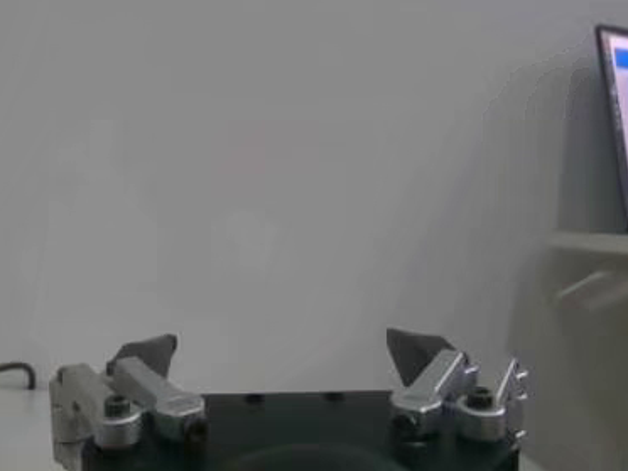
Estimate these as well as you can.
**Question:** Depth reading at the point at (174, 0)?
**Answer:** roughly 24.2 in

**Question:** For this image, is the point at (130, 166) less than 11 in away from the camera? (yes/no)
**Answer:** no

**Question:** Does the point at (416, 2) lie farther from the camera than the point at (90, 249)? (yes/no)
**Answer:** yes

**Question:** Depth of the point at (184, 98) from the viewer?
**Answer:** roughly 24.6 in

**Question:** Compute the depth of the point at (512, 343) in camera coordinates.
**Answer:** roughly 29.6 in

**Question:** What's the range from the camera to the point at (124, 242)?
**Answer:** roughly 24.2 in

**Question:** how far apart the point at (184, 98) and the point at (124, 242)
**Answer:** roughly 7.0 in

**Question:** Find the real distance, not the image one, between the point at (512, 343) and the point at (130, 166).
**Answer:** roughly 21.0 in

